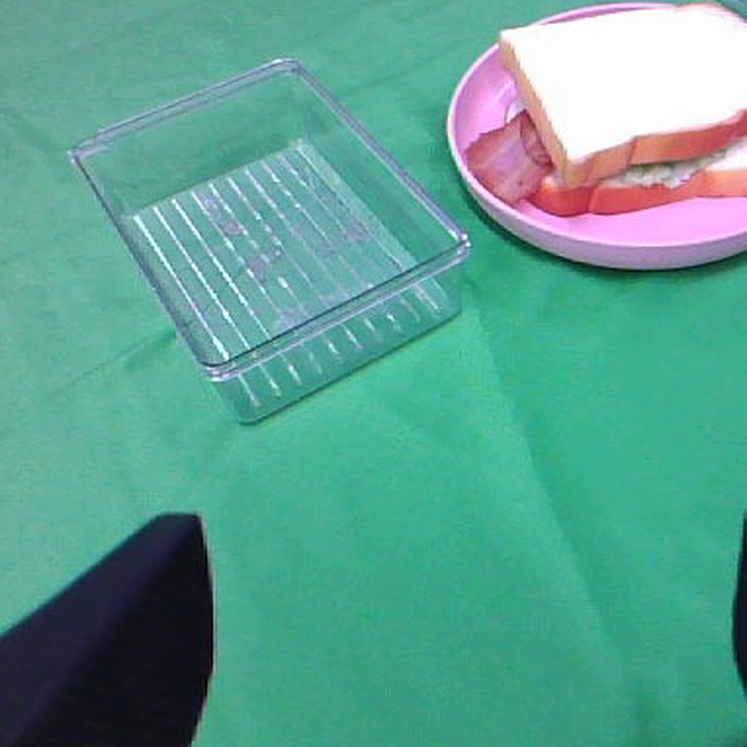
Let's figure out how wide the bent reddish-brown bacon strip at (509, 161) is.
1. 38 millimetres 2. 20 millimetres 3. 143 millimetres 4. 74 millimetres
1. 38 millimetres
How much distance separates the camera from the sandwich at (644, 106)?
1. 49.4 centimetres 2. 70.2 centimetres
1. 49.4 centimetres
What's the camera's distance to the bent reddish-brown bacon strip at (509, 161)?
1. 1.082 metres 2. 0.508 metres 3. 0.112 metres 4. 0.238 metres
2. 0.508 metres
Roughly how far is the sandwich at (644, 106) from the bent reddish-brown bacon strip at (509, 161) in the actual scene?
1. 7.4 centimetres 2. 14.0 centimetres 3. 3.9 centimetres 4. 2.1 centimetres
1. 7.4 centimetres
